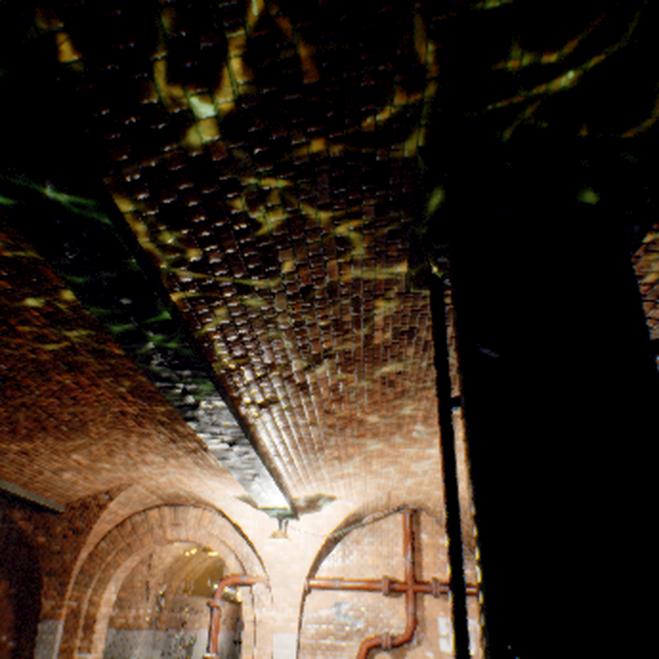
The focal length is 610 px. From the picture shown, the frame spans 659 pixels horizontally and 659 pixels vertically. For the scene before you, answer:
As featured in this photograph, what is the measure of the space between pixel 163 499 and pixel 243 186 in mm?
11475

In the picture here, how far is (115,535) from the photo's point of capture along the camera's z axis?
528 inches

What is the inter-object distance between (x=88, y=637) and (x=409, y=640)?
667 centimetres

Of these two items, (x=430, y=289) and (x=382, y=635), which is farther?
(x=382, y=635)

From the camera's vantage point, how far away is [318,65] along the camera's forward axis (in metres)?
2.85

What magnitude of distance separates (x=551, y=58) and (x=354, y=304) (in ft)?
8.16

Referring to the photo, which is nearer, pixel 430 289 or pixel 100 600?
pixel 430 289

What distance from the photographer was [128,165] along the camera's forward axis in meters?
3.14

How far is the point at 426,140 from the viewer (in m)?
3.39

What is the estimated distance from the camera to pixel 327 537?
12686 millimetres

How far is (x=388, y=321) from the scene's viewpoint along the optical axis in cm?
536

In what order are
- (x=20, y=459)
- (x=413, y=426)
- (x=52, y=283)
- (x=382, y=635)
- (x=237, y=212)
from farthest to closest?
(x=382, y=635), (x=20, y=459), (x=413, y=426), (x=52, y=283), (x=237, y=212)

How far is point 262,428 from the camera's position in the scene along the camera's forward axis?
24.1 feet

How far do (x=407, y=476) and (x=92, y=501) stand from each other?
6635mm

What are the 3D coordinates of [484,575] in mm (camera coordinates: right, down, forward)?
(625, 1017, 2614)

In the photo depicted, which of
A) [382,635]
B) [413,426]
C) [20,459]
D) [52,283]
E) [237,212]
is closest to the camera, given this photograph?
[237,212]

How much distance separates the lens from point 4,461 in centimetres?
970

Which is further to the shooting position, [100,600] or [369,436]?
[100,600]

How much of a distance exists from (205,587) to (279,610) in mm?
11715

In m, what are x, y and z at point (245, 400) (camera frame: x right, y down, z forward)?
(-0.92, 0.74, 6.42)

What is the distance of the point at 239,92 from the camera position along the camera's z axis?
9.49 feet

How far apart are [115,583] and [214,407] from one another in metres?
9.53

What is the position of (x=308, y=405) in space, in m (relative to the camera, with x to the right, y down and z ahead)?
(-0.27, 0.86, 6.97)
